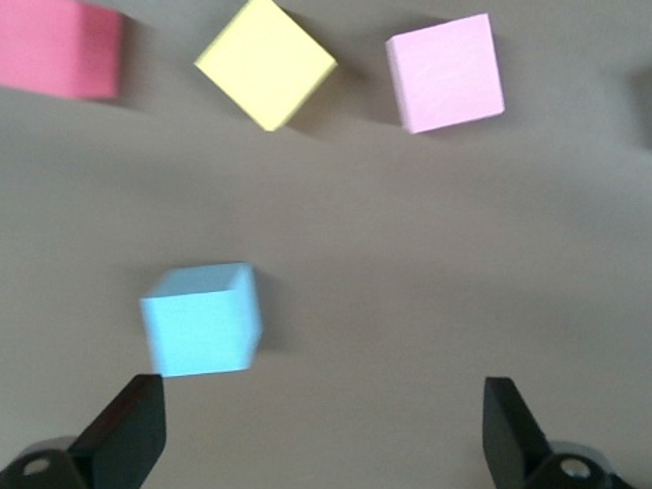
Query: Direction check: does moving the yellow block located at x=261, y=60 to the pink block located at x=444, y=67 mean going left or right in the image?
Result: right
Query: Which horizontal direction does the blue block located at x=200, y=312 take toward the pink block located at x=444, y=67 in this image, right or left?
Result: right
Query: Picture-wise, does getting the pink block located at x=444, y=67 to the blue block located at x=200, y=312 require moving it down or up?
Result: down
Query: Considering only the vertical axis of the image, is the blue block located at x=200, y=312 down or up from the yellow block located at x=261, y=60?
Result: down
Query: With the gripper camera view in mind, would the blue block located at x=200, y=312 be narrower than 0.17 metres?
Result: yes
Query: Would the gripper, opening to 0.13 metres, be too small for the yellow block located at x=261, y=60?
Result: no
